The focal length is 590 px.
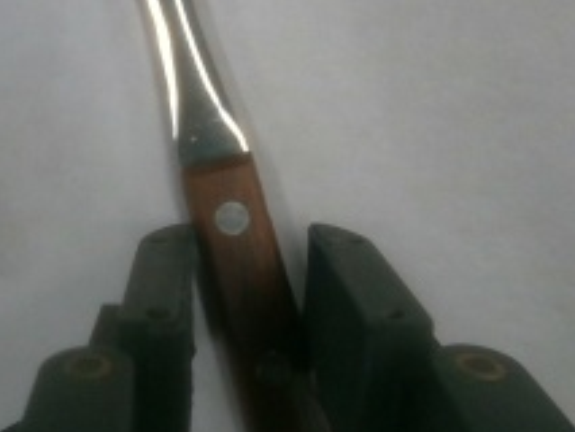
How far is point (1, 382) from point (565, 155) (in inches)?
4.57

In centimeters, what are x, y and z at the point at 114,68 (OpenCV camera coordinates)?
(-3.2, -2.7, 10.7)

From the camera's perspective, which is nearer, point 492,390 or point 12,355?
point 492,390

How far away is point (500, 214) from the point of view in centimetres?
11.9

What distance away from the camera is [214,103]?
0.108 m

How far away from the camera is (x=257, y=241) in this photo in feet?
0.302

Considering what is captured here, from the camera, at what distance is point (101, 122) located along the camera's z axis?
0.106 metres

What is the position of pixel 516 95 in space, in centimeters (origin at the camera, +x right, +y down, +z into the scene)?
(4.3, -2.3, 12.0)

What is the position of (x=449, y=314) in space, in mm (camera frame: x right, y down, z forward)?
(30, 19, 118)

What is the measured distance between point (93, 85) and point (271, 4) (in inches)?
1.44

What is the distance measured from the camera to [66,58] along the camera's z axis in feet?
0.345

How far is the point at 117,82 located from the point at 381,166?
0.171 ft

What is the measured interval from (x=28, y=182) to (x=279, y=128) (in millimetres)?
48

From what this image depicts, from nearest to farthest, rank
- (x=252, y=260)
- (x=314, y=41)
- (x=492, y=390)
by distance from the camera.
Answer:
1. (x=492, y=390)
2. (x=252, y=260)
3. (x=314, y=41)

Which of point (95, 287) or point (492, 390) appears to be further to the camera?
point (95, 287)

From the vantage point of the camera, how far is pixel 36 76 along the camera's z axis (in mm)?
104

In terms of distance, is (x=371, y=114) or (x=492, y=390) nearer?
(x=492, y=390)

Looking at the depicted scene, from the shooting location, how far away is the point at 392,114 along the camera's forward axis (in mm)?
116

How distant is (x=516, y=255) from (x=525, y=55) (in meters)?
0.038

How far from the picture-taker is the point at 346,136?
0.375 ft

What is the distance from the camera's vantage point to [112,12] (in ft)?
0.350

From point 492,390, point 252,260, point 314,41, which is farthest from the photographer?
point 314,41
